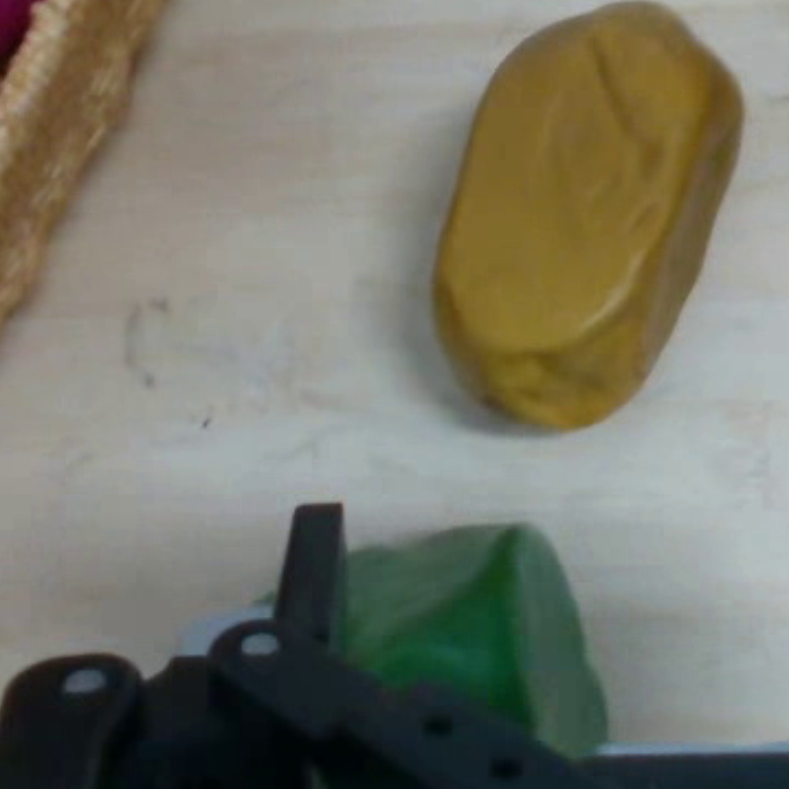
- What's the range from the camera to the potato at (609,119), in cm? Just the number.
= 26.8
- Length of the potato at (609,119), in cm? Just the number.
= 9.1
